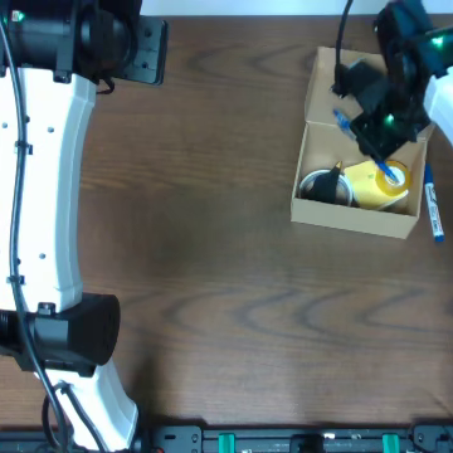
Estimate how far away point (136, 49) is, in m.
0.582
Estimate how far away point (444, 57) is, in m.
0.567
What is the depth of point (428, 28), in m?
0.645
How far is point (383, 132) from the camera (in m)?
0.737
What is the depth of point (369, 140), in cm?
73.4
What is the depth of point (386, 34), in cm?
67.2
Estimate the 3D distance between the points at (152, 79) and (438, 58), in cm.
29.1
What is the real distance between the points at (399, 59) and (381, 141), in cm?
15.7
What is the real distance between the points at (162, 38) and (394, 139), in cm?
31.6
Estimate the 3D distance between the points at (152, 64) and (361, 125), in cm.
27.8
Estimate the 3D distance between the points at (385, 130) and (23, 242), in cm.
46.4
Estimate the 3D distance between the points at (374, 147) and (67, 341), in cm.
45.4
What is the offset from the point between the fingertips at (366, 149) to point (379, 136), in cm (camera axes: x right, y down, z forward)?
0.1, -0.2, -10.4
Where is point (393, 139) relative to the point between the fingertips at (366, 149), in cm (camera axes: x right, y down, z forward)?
1.9, 0.1, -10.3
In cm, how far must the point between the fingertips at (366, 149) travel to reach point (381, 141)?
10.5
